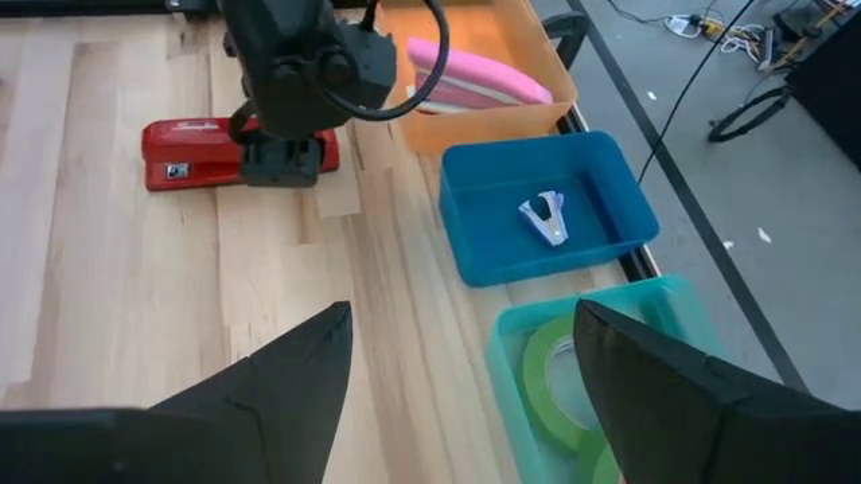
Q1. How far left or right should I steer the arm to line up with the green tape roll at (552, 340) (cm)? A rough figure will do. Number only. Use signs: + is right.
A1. +10

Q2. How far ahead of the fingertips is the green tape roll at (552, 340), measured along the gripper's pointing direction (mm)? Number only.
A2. 229

